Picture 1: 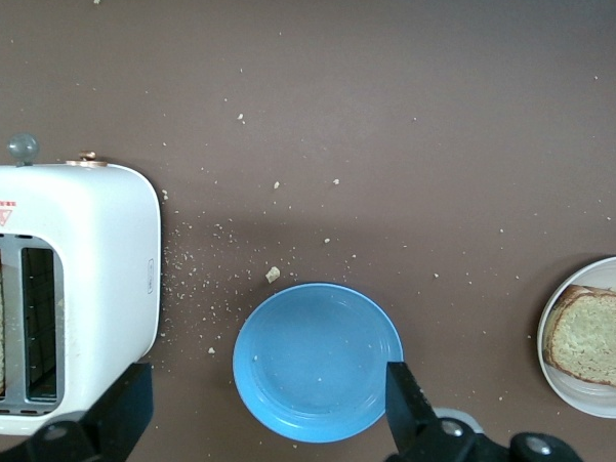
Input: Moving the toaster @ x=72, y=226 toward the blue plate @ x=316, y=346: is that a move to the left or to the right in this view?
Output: right
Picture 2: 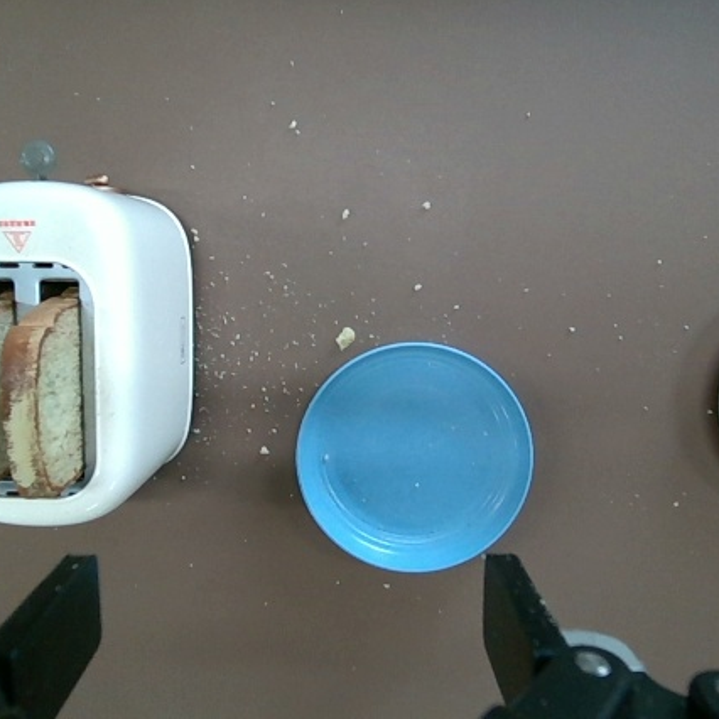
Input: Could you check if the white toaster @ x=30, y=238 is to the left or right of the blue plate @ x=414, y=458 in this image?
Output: left
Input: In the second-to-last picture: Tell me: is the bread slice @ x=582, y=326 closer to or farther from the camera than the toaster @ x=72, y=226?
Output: farther
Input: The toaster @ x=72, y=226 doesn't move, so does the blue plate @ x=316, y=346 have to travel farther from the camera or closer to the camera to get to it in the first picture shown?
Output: closer
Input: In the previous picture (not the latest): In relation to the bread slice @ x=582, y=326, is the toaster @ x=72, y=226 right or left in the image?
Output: left
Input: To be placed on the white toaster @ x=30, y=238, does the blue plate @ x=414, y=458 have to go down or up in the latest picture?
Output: up
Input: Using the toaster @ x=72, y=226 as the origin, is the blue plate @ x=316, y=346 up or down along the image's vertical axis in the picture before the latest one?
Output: down
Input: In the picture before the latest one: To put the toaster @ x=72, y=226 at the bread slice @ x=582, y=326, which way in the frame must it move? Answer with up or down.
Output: down
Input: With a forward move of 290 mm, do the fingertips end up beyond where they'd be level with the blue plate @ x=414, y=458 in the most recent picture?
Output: No.
